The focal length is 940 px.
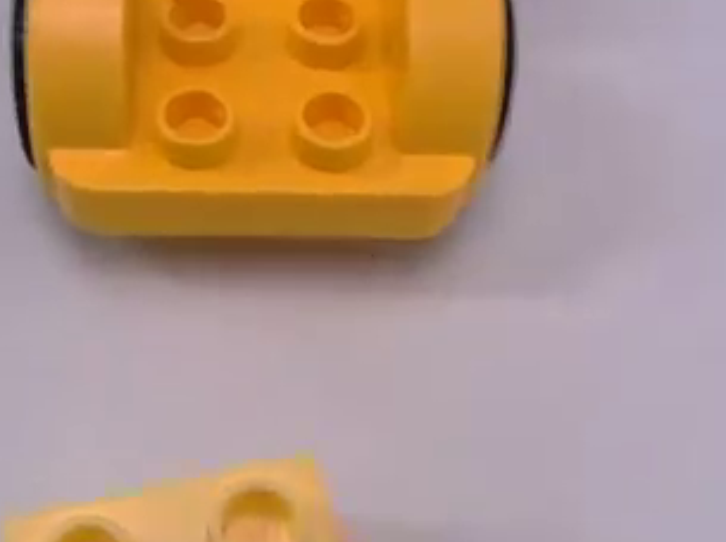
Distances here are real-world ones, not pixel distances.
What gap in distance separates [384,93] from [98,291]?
45mm

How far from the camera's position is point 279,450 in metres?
0.114

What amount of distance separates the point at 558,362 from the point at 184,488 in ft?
0.192

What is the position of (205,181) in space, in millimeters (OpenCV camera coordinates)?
(-19, -10, 110)

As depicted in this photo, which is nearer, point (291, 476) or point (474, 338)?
point (291, 476)

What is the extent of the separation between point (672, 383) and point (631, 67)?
0.055 meters

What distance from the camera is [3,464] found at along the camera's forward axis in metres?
0.107

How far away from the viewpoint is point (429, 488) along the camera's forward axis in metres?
0.114

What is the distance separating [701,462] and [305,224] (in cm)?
5.8

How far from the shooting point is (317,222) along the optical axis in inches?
4.54

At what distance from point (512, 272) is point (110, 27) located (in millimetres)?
62

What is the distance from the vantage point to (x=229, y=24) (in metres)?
0.117

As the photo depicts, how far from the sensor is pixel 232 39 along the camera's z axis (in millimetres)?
117

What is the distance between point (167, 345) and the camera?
0.119 m

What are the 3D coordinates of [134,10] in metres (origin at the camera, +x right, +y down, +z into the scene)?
(-0.028, -0.032, 0.115)

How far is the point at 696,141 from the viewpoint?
0.492ft

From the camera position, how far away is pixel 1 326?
117 millimetres

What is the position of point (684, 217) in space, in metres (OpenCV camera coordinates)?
(0.045, -0.007, 0.142)

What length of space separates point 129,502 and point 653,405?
0.071 m

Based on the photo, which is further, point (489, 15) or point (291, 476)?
point (489, 15)

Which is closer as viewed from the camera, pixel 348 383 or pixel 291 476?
pixel 291 476
